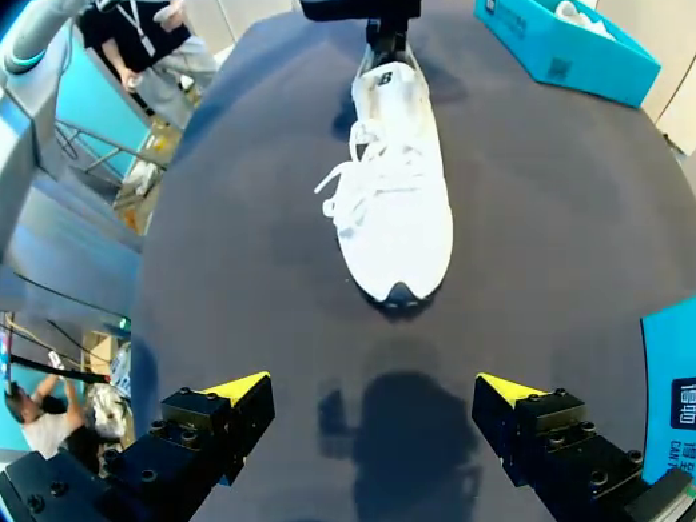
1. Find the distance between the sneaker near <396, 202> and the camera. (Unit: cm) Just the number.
20.4
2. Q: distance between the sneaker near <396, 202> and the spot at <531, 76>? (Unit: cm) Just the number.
42.2
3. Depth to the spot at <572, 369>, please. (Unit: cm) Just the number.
18.9
